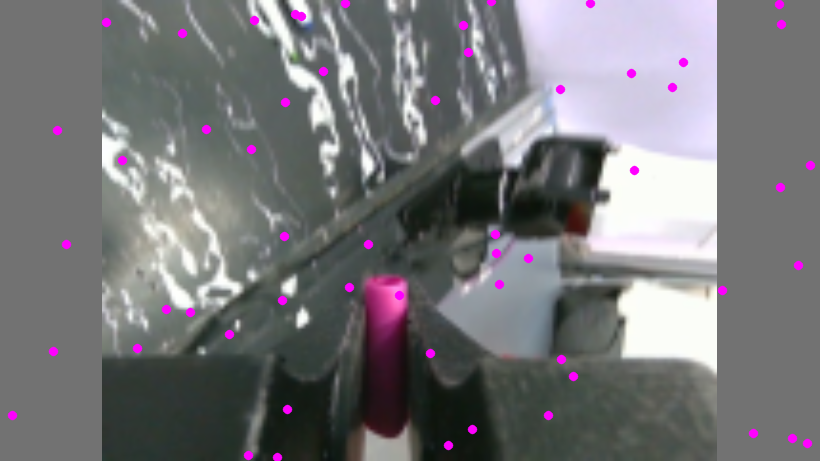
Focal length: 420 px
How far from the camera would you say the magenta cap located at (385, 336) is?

Somewhere near 4.4 inches.

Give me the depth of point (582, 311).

26.7 inches from the camera.

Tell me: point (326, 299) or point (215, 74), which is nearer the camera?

Looks like point (215, 74).

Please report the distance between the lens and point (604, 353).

About 25.9 inches.

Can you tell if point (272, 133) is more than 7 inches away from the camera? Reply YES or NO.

YES

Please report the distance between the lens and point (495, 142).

Approximately 20.2 inches.

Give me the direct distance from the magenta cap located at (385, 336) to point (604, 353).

My estimate is 25.5 inches.

